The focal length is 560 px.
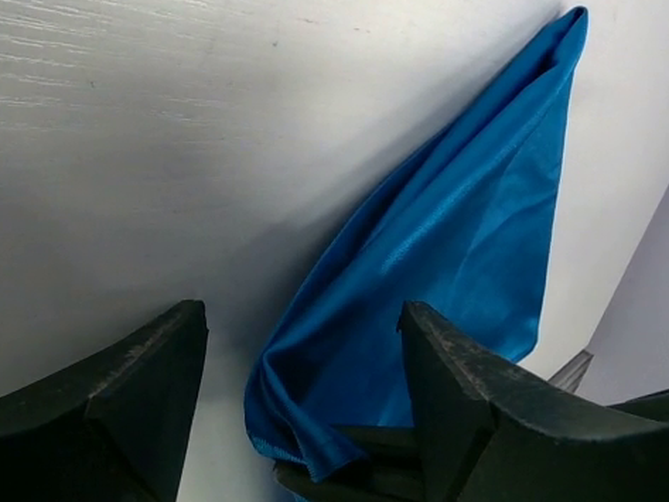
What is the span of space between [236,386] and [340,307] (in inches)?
1.77

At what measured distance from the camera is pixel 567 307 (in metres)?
0.536

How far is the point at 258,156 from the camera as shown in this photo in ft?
0.472

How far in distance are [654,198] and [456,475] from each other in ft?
2.104

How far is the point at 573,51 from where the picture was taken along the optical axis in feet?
0.760

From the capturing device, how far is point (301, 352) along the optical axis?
173mm

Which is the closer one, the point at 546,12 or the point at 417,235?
the point at 417,235

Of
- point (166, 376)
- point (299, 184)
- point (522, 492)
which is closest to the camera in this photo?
point (522, 492)

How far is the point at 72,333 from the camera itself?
0.125 meters

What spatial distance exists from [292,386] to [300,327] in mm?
21

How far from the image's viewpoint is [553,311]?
49.8cm

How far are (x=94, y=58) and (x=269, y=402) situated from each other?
0.098 metres

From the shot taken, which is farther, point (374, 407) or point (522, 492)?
point (374, 407)

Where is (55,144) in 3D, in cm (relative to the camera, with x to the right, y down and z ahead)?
(-5.3, -2.0, 10.3)

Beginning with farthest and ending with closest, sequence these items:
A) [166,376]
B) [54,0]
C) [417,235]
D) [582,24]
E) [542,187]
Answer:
[542,187] > [582,24] > [417,235] > [166,376] > [54,0]

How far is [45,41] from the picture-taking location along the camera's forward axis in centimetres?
9.4

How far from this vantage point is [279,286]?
0.578ft

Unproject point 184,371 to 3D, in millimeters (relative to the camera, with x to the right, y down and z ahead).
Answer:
(-36, 28, 130)

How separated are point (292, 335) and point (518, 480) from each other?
0.106 meters

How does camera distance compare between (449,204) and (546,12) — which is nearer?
(449,204)

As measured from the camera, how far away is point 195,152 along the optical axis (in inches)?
5.06

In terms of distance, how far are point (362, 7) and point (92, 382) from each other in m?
0.115

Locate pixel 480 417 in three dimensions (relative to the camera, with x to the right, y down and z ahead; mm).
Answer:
(21, 24, 80)
